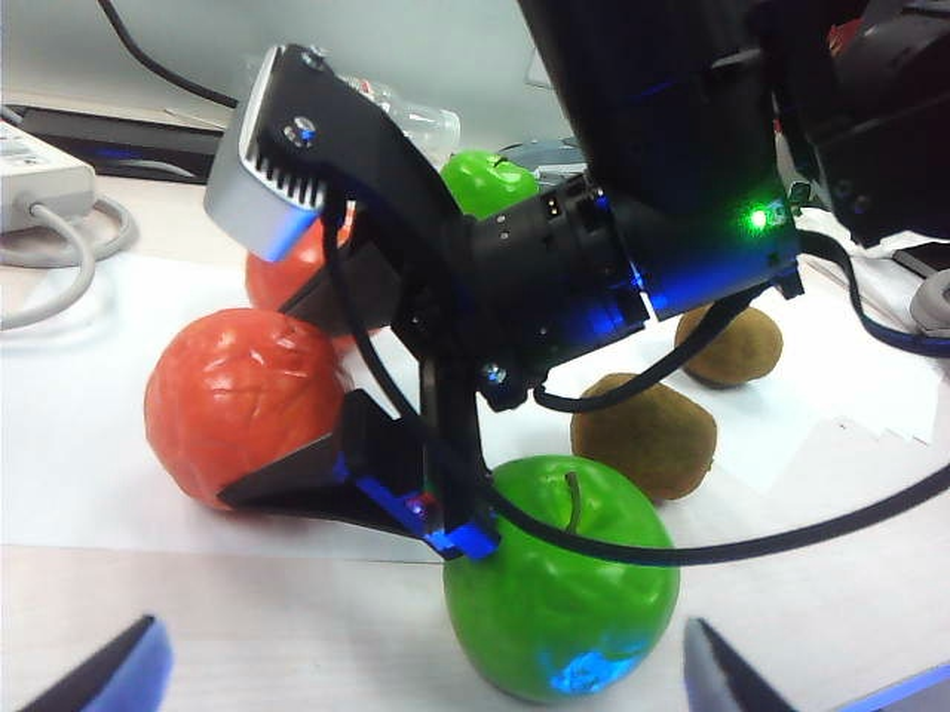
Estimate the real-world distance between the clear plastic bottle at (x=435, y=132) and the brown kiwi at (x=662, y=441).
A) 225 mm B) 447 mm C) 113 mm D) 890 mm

B) 447 mm

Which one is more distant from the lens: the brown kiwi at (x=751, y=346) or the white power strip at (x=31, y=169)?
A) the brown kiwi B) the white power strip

A) the brown kiwi

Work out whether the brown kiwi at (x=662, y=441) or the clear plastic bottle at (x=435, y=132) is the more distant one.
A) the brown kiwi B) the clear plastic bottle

B) the clear plastic bottle

